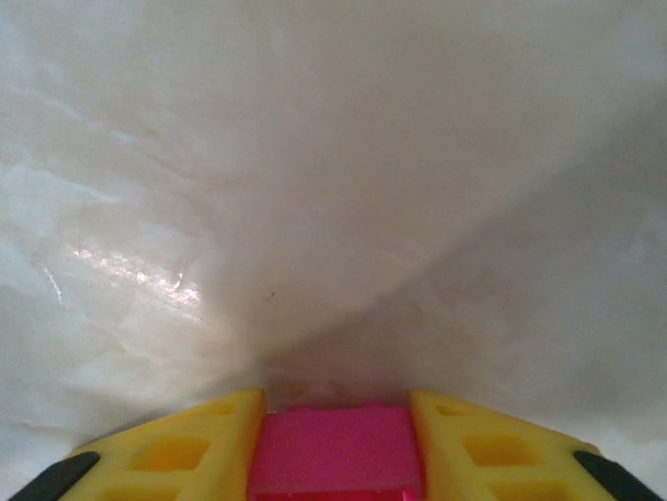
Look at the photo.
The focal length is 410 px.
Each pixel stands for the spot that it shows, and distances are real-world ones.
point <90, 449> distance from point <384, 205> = 64 mm
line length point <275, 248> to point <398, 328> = 31 mm
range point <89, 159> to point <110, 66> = 17 mm
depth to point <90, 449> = 65 mm
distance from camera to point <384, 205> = 77 mm
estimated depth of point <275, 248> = 81 mm
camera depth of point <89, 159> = 76 mm
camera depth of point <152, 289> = 86 mm
